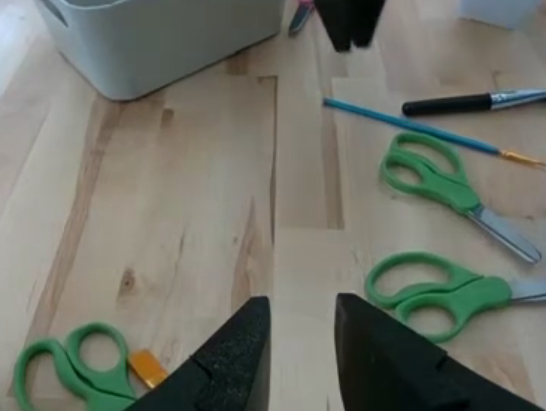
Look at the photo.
### In photo terms, if a rope tied to the dark brush near (488, 102) is pulled leftwards, does the dark brush near (488, 102) move toward the centre or away from the centre?
toward the centre

### If you guide a person facing the camera toward the white bin near (163, 17) by clock directions, with 12 straight ahead, is it closer to 9 o'clock or 3 o'clock?
3 o'clock

